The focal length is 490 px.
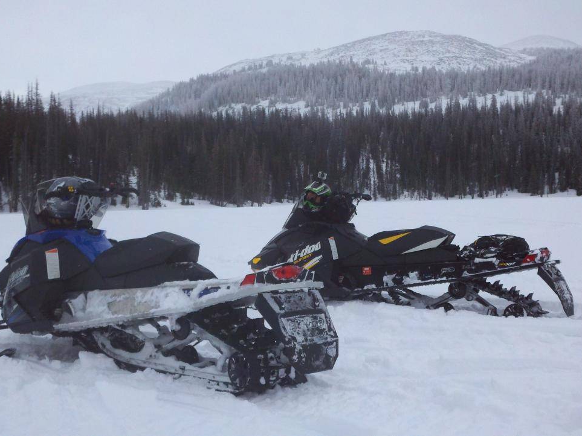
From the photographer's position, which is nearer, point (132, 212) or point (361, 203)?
point (132, 212)

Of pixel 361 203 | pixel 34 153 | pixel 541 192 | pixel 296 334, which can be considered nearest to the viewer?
pixel 296 334

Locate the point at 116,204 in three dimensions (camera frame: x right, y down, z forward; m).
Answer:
(-14.46, -1.13, 40.05)

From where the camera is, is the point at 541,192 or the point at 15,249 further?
the point at 541,192

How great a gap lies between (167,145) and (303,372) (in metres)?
55.0

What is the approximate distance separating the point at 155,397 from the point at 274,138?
61344 millimetres

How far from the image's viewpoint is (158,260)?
313 cm

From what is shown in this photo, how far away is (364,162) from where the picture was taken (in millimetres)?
66281

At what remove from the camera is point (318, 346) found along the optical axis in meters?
2.70

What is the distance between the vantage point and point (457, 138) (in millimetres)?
62448

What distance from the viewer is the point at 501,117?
67.4m

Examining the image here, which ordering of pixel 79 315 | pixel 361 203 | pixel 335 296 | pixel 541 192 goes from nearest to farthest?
pixel 79 315
pixel 335 296
pixel 361 203
pixel 541 192

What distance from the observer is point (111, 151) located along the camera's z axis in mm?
46870

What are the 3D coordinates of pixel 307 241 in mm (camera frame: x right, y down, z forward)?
(187, 267, 5607)

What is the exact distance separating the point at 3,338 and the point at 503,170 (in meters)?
62.6

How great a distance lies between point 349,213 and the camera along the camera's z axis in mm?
5812

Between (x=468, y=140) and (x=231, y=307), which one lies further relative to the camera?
(x=468, y=140)

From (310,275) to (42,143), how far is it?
43699 millimetres

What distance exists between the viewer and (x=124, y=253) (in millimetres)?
3222

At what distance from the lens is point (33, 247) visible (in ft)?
11.4

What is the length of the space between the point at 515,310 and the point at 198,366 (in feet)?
10.2

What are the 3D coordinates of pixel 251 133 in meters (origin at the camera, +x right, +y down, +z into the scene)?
(-5.04, -10.64, 61.38)

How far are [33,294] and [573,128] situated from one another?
2711 inches
